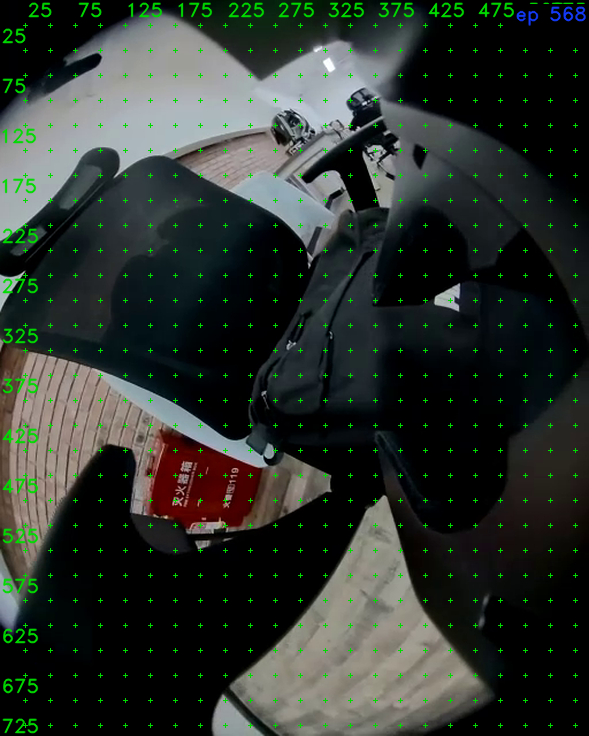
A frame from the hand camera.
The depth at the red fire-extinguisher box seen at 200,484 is 611 mm.
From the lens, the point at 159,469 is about 503 mm away.
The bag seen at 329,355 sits 147 mm from the camera.
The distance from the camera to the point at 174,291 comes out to 216 mm.
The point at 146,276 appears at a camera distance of 197 mm.
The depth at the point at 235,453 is 307 mm.
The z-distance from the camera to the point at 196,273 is 235 mm.
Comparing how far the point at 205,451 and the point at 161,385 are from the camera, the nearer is the point at 161,385.
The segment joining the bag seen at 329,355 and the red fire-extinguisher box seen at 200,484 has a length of 812 mm.
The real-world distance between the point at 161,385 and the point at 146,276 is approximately 168 mm.
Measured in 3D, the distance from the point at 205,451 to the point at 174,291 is 676 mm.
